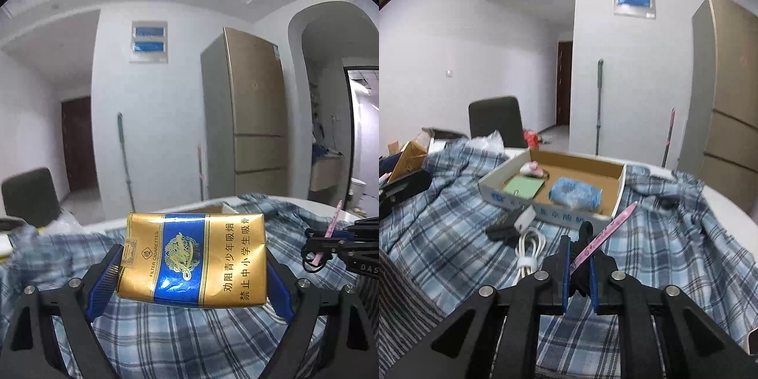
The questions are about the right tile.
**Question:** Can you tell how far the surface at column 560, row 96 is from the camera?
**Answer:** Roughly 3832 mm.

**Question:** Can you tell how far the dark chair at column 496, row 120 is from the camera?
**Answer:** Roughly 1041 mm.

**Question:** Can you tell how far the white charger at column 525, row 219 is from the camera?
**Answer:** Roughly 222 mm.

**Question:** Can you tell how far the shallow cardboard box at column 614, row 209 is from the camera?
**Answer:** Roughly 240 mm.

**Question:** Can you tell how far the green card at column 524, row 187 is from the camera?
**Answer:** Roughly 344 mm.

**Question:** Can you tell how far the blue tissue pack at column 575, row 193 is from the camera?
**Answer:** Roughly 274 mm.

